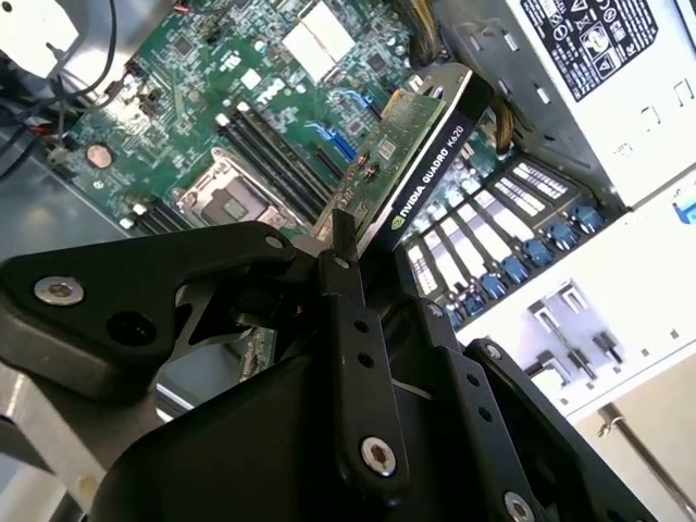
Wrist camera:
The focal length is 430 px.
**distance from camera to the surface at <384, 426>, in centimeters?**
It's about 7.0cm away.

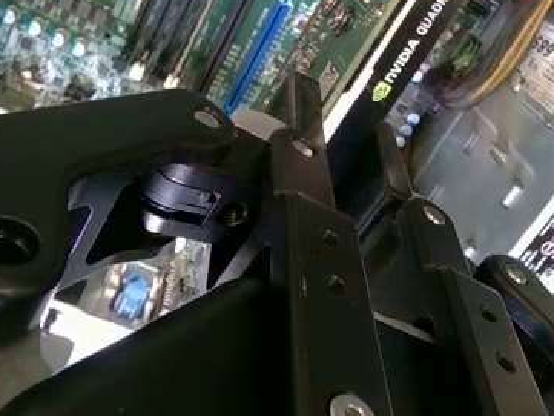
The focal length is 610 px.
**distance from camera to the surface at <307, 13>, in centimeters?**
It's about 35.3cm away.

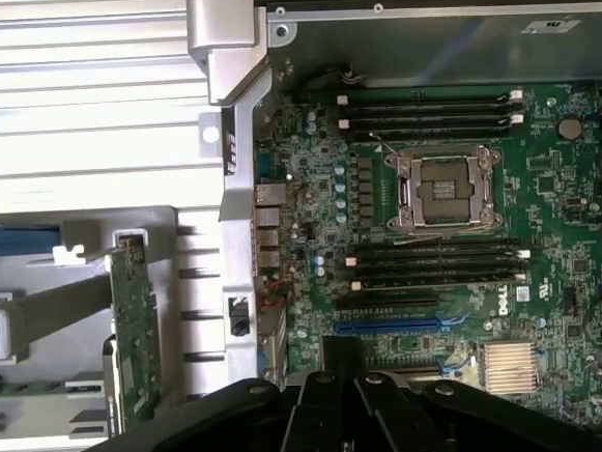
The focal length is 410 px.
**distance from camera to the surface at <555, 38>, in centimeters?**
It's about 26.1cm away.

